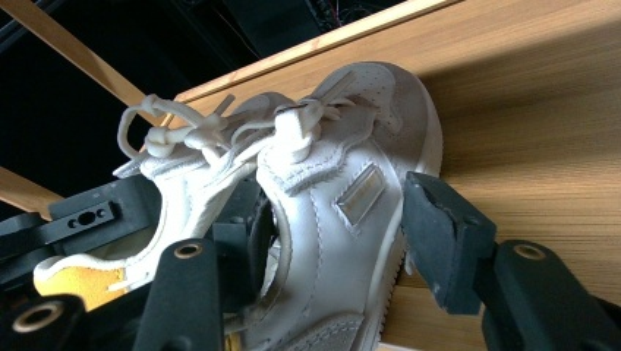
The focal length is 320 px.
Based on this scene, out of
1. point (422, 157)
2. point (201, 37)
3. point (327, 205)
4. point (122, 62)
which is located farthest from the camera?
point (201, 37)

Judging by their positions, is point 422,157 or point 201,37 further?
point 201,37

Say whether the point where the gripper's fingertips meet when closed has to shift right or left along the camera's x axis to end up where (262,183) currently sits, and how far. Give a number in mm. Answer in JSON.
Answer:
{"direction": "left", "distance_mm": 22}

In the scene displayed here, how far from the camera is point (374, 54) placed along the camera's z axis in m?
0.224

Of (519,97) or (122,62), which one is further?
(122,62)

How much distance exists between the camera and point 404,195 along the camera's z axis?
9.6 cm

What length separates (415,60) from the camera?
7.75 inches

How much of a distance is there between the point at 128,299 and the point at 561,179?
0.138 meters

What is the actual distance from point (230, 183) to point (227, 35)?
1.582 meters

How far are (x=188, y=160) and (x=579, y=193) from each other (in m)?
0.134

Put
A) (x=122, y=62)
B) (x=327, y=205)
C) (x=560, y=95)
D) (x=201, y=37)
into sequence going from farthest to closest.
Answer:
(x=201, y=37) → (x=122, y=62) → (x=560, y=95) → (x=327, y=205)

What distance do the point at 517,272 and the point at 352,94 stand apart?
8.1cm

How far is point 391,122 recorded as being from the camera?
111 millimetres

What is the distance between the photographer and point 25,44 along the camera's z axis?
2.882ft

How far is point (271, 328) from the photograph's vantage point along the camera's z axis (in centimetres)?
7.9

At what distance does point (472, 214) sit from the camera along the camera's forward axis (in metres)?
0.072

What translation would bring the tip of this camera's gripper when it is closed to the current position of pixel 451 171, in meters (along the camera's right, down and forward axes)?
(0.053, -0.008, 0.026)

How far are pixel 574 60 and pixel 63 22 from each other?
134.5cm

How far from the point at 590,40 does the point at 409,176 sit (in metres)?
0.122

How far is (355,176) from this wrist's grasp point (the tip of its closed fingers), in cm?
2.0

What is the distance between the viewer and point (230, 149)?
0.101 meters

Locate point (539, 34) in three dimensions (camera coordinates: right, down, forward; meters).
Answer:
(0.115, -0.070, 0.158)

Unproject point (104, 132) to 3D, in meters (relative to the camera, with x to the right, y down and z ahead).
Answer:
(-0.677, -0.142, 1.044)

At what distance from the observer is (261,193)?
87mm

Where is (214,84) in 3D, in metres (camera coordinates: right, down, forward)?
(-0.104, -0.099, 0.346)

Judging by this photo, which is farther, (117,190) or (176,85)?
(176,85)

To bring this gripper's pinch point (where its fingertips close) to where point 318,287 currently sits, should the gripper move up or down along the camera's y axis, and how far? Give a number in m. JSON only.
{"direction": "down", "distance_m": 0.023}
